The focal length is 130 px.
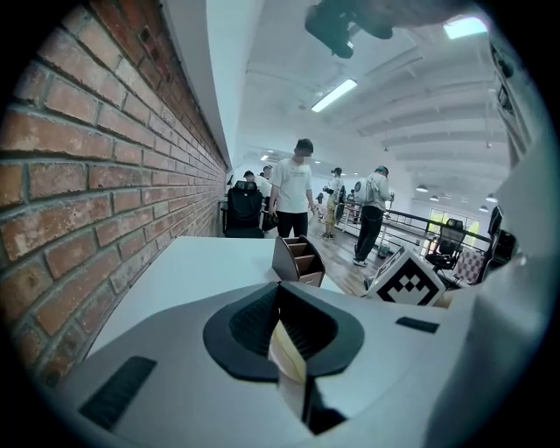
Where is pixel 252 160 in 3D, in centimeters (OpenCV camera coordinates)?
(-78.0, -178.4, 366.6)

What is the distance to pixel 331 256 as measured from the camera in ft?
7.046

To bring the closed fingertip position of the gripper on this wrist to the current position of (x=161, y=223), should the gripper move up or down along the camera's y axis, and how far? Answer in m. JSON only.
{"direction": "up", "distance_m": 0.042}

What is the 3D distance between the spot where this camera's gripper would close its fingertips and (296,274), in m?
0.230

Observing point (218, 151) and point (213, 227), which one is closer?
point (218, 151)

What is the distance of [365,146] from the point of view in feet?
11.612

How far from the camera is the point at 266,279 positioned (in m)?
0.379

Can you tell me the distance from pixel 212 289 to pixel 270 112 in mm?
3731

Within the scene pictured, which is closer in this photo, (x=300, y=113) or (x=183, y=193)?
(x=183, y=193)

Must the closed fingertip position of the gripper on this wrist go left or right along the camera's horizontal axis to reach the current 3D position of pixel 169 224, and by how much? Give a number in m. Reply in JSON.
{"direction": "left", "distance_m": 0.470}

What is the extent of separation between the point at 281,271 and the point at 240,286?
13.0 cm

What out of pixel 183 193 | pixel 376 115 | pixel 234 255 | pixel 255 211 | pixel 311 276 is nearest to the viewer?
pixel 311 276

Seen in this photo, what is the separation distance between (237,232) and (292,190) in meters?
0.875

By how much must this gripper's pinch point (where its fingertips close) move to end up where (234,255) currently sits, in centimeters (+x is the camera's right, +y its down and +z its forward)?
(-17.7, 8.3, 37.5)

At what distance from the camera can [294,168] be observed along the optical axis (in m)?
1.388

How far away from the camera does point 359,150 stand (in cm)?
355.2

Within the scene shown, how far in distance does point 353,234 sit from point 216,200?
3.610m

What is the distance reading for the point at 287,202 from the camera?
4.850ft

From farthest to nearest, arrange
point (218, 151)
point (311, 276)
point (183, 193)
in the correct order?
point (218, 151)
point (183, 193)
point (311, 276)

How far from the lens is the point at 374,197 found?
5.414 ft

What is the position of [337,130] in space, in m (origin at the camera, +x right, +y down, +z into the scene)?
(1.731, -2.661, 3.262)

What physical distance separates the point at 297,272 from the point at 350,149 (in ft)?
14.884

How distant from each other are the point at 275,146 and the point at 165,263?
341.9cm

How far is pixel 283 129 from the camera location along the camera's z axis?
296.6 centimetres

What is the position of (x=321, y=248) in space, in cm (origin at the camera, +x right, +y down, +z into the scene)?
(83.4, 53.7, 246.5)

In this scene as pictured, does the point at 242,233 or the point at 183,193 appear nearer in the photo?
the point at 183,193

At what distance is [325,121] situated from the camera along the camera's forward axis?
310.0 cm
